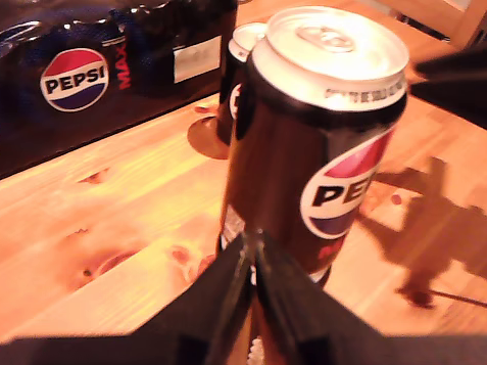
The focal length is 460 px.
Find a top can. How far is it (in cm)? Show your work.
Position in the image: (335, 59)
Edges: (265, 38), (404, 80)
Size in the image = sqrt((404 - 265)^2 + (80 - 38)^2) = 145 px
True size ≈ 5.2 cm
Distance from the camera = focal length * true size / size in the image = 460 * 5.2 / 145 = 16.5 cm
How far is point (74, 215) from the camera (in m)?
0.377
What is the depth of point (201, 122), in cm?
48.9
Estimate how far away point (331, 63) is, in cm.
15.9
